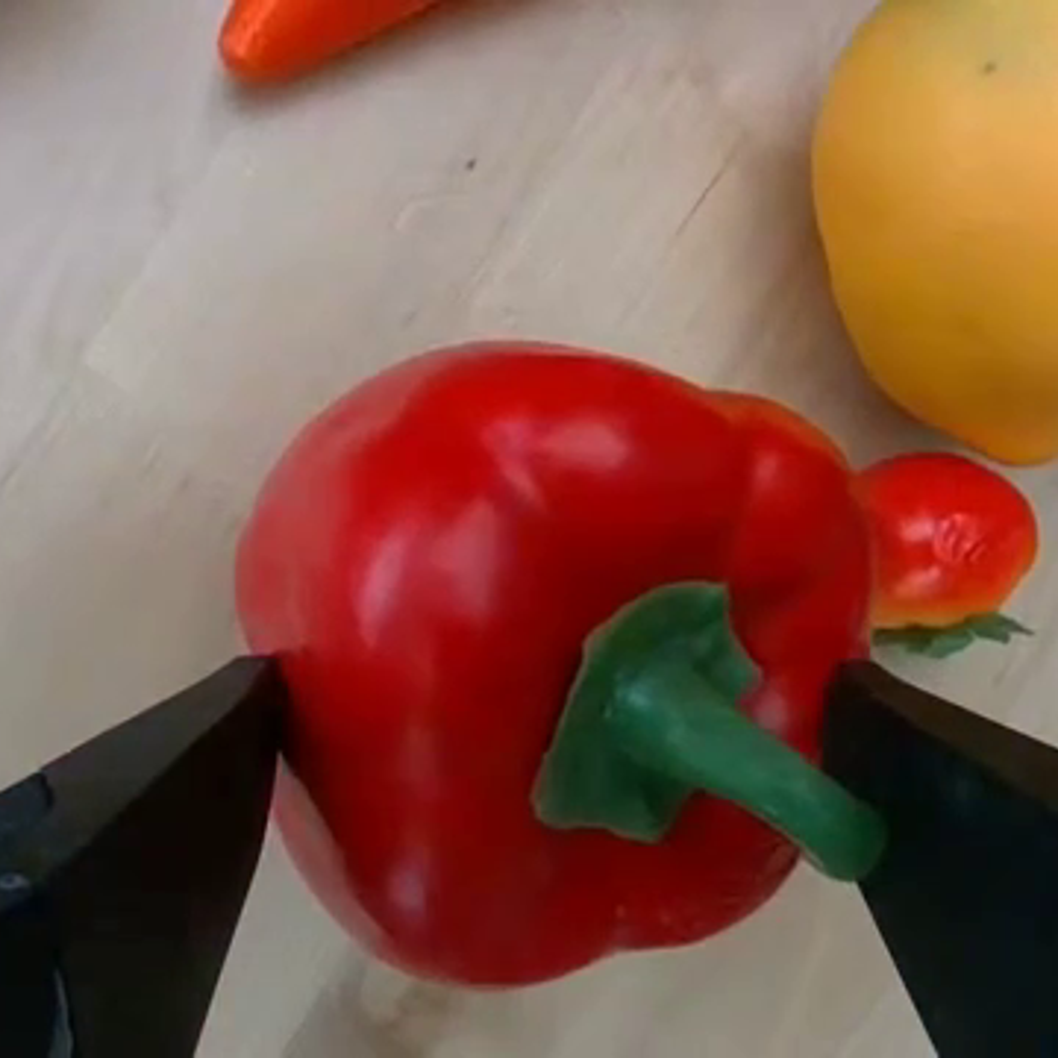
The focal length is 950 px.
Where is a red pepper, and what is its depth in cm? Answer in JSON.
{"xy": [545, 648], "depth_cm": 9.3}
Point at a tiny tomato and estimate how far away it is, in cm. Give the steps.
Pixel: (944, 536)
Opposite edges: (943, 453), (959, 647)
Size in the image = sqrt((959 - 943)^2 + (647 - 453)^2) = 195 px
Actual size: about 3.3 cm
Depth = focal length * actual size / size in the image = 950 * 3.3 / 195 = 16.1 cm
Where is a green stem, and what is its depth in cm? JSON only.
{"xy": [677, 721], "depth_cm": 9.0}
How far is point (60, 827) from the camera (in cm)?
6.6
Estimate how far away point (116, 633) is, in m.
0.161
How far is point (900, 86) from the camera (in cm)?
13.7
